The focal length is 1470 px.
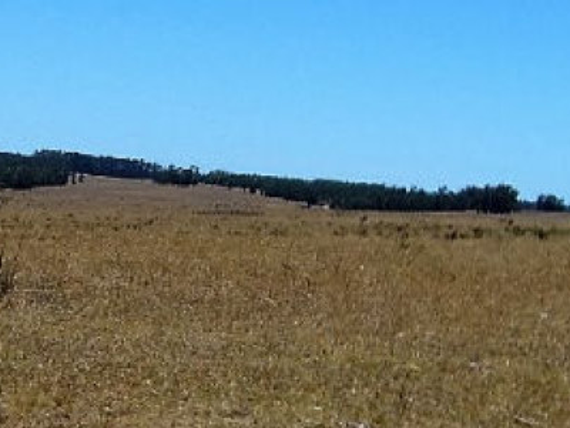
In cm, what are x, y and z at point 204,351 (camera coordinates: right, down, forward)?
(-94, 161, 1728)

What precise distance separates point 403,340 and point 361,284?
8482 mm

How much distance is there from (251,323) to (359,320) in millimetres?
1881

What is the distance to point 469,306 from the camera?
25.3m

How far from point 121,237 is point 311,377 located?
92.8 feet

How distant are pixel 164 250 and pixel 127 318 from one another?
14.7m

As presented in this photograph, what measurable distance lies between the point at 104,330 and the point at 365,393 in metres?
5.49

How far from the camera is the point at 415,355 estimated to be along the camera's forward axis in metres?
17.9

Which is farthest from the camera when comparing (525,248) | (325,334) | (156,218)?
(156,218)

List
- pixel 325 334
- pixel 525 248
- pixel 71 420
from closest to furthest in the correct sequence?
pixel 71 420
pixel 325 334
pixel 525 248

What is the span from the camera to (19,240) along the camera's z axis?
3849 cm

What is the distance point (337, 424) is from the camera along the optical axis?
41.3 ft

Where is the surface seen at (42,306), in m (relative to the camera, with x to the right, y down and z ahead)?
(-3.61, 1.37, 21.69)

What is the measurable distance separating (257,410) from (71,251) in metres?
20.8

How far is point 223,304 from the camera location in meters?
23.3

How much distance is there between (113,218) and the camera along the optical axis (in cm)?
7629

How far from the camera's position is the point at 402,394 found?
14.6 meters

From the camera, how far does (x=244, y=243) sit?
40717 millimetres

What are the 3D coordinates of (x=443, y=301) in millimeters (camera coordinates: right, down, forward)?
(2708, 1506, 25766)

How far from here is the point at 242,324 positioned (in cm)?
2080

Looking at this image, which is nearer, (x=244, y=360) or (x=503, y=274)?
(x=244, y=360)

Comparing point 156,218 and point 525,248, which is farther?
point 156,218

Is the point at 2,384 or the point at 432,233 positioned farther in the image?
the point at 432,233
